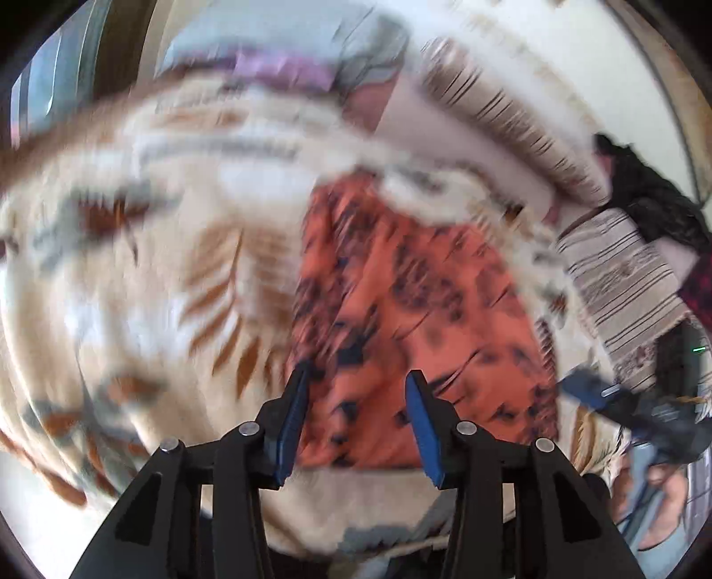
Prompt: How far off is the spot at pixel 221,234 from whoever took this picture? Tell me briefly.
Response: Somewhere near 0.190m.

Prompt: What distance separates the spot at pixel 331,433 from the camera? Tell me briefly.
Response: Maybe 0.110m.

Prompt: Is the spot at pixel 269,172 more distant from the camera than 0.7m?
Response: Nope

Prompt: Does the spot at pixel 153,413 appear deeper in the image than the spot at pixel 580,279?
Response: Nope

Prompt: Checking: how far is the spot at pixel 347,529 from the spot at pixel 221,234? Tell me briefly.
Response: 0.223m

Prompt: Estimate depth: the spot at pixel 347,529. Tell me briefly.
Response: The depth is 0.123m.

